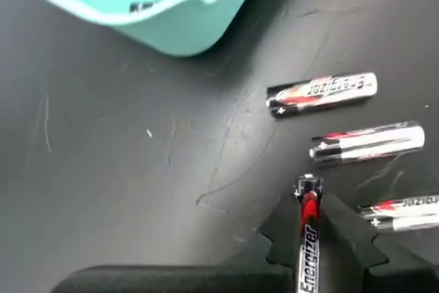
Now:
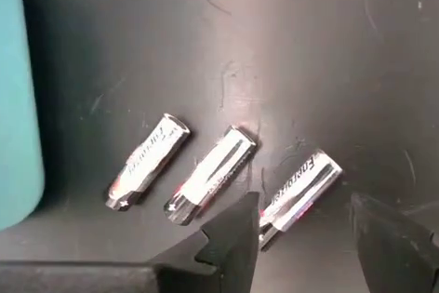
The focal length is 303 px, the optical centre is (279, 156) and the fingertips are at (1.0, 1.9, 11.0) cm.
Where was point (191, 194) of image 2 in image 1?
[345, 149]
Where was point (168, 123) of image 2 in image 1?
[371, 79]
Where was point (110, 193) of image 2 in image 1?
[279, 94]
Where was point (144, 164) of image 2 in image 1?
[325, 94]
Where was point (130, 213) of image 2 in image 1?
[271, 120]
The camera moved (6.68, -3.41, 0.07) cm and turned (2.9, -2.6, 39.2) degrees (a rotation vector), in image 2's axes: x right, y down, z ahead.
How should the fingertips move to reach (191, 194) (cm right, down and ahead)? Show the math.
Match in image 1: (345, 149)
Lens distortion: small
Corrected for the turn = (345, 149) rotated by (-2.9, 2.6, -39.2) degrees = (344, 118)
Shift in x = 344 - 191 = 153 px
Pixels from centre = 344 - 279 = 65 px
Depth = (focal length * move right - pixels from centre * move ahead) / shift = (303 * 6.68 - 65 * 0.07) / 153 = (2024.04 - 4.55) / 153 = 2019.49 / 153 = 13.2 cm
Right of the camera = (x - centre x) * depth / focal length = (191 - 279) * 13.2 / 303 = -3.8 cm
Down from the camera = (y - centre y) * depth / focal length = (194 - 156) * 13.2 / 303 = 1.7 cm
From the fingertips = (right, down, depth) - fingertips = (-3.8, 1.7, 13.2) - (1.0, 1.9, 11.0) = (-4.8, -0.2, 2.2) cm
Would the fingertips close on that exact spot? no
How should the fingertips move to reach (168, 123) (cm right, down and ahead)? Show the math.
Match in image 1: (371, 79)
Lens distortion: small
Corrected for the turn = (371, 79) rotated by (-2.9, 2.6, -39.2) degrees = (319, 48)
Shift in x = 319 - 168 = 151 px
Pixels from centre = 319 - 279 = 40 px
Depth = (focal length * move right - pixels from centre * move ahead) / shift = (303 * 6.68 - 40 * 0.07) / 151 = (2024.04 - 2.8) / 151 = 2021.24 / 151 = 13.4 cm
Right of the camera = (x - centre x) * depth / focal length = (168 - 279) * 13.4 / 303 = -4.9 cm
Down from the camera = (y - centre y) * depth / focal length = (123 - 156) * 13.4 / 303 = -1.5 cm
From the fingertips = (right, down, depth) - fingertips = (-4.9, -1.5, 13.4) - (1.0, 1.9, 11.0) = (-5.9, -3.4, 2.4) cm
Would the fingertips close on that exact spot? no
